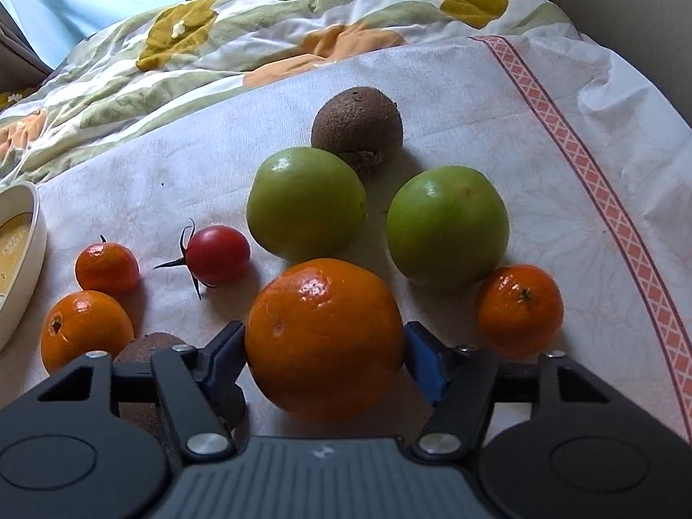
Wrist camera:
Prompt: The glossy orange at [323, 329] less wide than 7.2 cm?
Response: yes

Prompt: What's the camera depth reading for the glossy orange at [323, 329]? Reply in plain English.
Response: The camera sees the glossy orange at [323, 329] at a depth of 11 cm.

